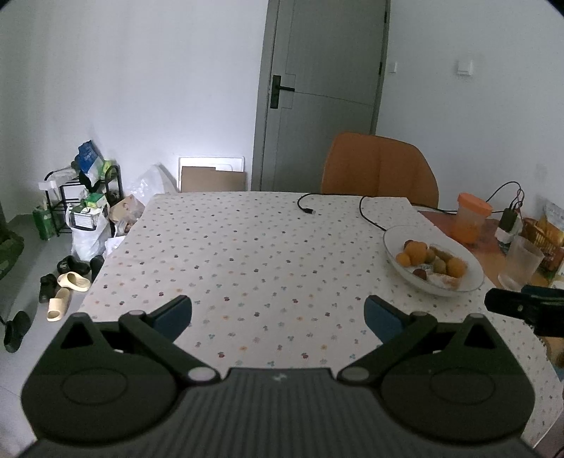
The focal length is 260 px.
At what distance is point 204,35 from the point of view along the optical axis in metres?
1.275

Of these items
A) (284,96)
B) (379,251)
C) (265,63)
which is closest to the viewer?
(379,251)

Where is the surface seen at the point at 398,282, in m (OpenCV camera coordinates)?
(0.185, 0.073, 0.379)

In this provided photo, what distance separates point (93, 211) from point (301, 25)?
176.8 cm

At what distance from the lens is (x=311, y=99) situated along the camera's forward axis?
1578 mm

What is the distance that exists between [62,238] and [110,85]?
3.901ft

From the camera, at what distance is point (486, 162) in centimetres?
82.8

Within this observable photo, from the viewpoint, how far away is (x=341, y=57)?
144.7cm

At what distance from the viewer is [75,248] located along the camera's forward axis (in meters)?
1.345

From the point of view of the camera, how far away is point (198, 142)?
1.628 meters

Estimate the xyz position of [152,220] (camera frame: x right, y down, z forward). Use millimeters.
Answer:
(-251, -30, 472)

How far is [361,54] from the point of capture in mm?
1446

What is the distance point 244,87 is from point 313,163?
0.715 m

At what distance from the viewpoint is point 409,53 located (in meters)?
1.197

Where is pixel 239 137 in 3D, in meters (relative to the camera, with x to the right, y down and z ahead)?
(-0.274, -0.656, 1.661)

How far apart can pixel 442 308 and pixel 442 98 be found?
1.220 metres

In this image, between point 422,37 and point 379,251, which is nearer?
point 379,251

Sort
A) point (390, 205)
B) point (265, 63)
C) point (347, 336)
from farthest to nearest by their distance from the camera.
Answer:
point (265, 63), point (390, 205), point (347, 336)

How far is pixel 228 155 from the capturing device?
1705 mm

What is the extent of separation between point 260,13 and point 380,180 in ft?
4.523

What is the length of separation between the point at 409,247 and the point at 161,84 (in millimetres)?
1729

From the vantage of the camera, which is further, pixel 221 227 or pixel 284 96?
pixel 284 96

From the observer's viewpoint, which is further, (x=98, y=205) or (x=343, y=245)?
(x=98, y=205)
